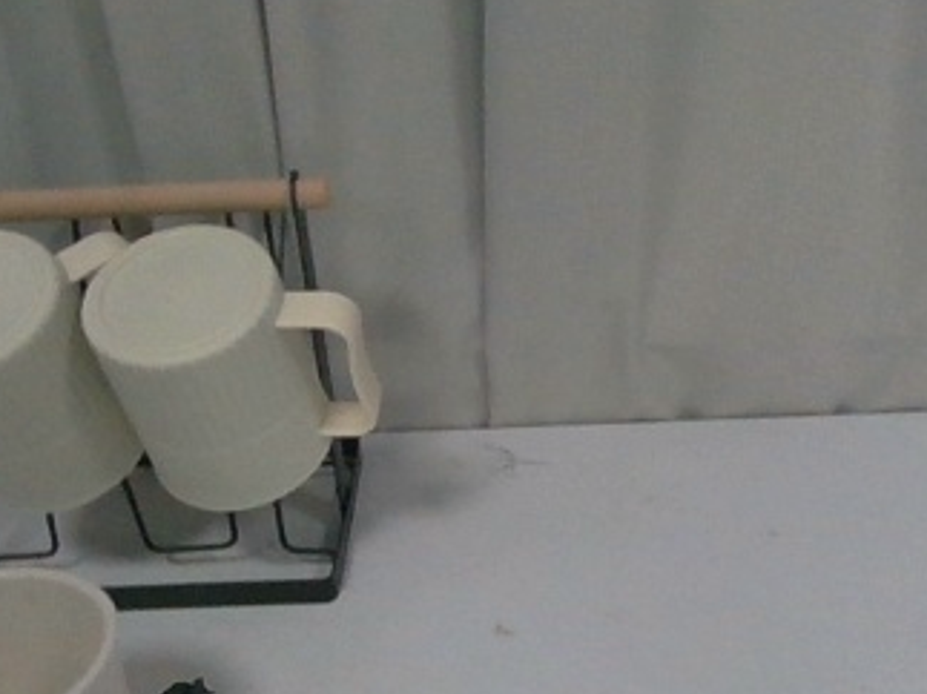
The real width of the cup at (196, 331) is roughly 3.7 in.
The z-distance from the camera to the cup at (196, 331) is 16.5 in.
